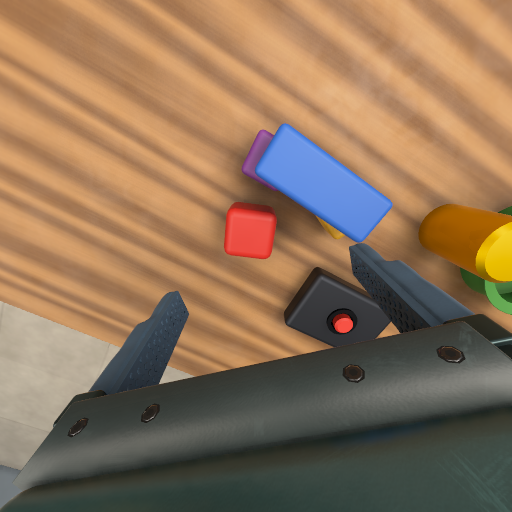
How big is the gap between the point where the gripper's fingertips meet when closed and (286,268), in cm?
20.8

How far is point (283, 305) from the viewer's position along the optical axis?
1.245ft

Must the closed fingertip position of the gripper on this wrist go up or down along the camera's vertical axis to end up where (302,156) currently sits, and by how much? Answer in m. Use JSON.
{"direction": "up", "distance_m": 0.104}

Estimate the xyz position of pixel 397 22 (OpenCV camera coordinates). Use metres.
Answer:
(0.150, -0.247, 0.249)

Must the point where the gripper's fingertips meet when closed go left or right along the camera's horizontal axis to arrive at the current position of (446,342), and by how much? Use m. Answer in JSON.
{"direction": "right", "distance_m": 0.038}

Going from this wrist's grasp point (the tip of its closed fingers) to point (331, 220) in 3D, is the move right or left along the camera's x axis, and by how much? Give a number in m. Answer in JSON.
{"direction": "right", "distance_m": 0.068}

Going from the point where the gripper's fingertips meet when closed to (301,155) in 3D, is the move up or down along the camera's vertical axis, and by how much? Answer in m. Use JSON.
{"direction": "up", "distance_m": 0.105}

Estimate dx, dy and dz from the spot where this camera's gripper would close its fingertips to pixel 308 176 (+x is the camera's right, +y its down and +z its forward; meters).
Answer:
(0.042, -0.089, 0.060)

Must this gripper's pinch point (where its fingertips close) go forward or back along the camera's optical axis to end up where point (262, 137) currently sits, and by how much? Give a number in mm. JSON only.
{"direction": "forward", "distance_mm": 94}

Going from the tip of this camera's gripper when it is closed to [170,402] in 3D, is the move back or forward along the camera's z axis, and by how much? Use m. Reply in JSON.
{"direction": "back", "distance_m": 0.092}

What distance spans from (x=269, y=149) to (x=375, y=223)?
0.402ft

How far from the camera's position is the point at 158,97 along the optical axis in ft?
0.906

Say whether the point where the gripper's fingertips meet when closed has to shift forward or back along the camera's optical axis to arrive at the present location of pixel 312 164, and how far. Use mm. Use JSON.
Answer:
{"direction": "forward", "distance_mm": 56}

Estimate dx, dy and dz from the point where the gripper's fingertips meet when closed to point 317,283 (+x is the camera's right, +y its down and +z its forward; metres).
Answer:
(0.080, 0.021, 0.174)

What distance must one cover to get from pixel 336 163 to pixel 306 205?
0.144 ft

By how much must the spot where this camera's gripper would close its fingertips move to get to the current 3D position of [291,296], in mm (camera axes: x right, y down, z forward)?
(51, 47, 222)

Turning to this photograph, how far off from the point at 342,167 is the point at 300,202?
47 millimetres

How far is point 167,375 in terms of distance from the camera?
1496 mm

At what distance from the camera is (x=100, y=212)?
32.7cm

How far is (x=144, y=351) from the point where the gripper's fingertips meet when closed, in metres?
0.076
